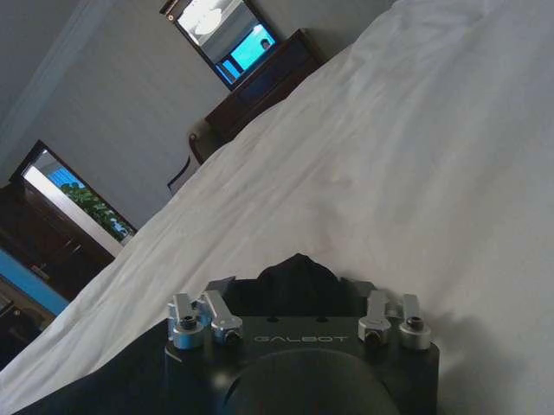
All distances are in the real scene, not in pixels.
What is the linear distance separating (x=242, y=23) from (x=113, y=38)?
4.349 ft

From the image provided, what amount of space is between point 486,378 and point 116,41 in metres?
4.008

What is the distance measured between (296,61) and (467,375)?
2894 mm

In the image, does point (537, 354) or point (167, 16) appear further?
point (167, 16)

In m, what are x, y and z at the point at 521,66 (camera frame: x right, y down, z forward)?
(0.154, -0.089, 0.208)

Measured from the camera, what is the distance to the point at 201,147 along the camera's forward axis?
305.5 centimetres

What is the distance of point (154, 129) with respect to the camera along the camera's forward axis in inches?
146.27

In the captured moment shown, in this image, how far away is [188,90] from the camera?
3445 millimetres

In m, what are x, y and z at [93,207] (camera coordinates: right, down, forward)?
(-2.654, -0.030, 4.967)

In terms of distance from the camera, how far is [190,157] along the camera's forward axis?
380.5 cm

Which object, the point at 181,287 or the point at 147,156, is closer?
the point at 181,287

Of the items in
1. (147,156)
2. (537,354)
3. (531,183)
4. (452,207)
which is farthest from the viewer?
(147,156)

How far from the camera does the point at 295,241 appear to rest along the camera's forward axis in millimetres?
269

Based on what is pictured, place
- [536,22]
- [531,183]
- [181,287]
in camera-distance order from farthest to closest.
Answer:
1. [181,287]
2. [536,22]
3. [531,183]

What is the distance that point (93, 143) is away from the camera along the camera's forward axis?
3936mm

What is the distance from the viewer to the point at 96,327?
1.534 feet

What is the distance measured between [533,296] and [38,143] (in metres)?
4.962

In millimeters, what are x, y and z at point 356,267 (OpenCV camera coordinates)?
(48, 33, 195)

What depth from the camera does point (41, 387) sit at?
1.507ft

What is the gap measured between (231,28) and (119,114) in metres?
1.565

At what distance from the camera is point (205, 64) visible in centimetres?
329.0

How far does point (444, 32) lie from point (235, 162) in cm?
52.6

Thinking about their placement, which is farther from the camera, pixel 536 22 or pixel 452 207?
pixel 536 22
